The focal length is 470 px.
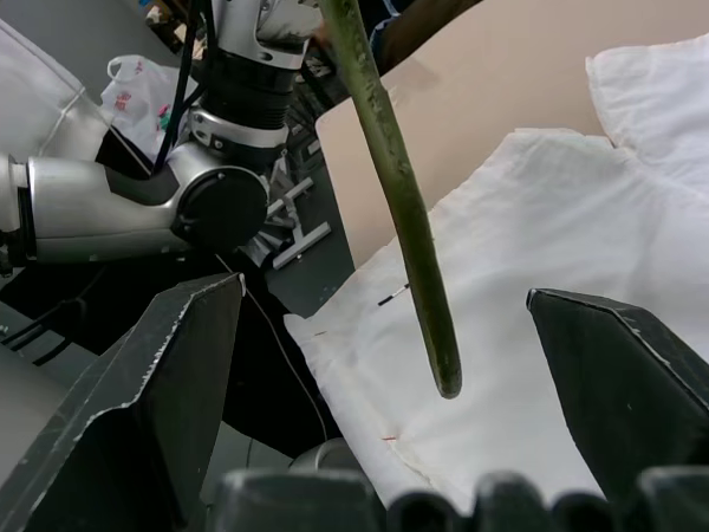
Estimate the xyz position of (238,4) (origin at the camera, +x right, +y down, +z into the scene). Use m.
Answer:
(-0.066, -0.148, 0.262)

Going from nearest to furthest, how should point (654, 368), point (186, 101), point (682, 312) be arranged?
point (654, 368) < point (682, 312) < point (186, 101)

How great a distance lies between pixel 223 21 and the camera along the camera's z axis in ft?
0.89

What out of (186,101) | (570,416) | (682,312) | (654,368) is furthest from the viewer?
(186,101)

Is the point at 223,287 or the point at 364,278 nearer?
the point at 223,287

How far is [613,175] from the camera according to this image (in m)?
0.30

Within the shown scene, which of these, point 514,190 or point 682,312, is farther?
point 514,190

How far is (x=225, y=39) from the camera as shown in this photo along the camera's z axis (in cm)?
27.6

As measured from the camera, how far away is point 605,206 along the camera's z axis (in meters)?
0.29

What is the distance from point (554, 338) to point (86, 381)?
0.08 m

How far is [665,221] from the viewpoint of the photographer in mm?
260

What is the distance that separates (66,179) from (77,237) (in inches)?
1.45

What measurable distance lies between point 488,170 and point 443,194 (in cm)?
4.2

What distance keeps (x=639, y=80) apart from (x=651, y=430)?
1.184ft

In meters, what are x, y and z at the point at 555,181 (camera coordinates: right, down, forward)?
(0.141, -0.059, 0.327)

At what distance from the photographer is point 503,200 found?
341 mm

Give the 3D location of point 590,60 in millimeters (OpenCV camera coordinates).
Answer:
(198, -172, 389)

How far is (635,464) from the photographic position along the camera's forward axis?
68 mm

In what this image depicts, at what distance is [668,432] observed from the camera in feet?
0.20

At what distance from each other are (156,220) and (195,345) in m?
0.28

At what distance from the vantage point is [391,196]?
0.251ft

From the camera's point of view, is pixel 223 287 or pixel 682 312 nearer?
pixel 223 287

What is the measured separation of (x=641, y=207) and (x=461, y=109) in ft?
0.76
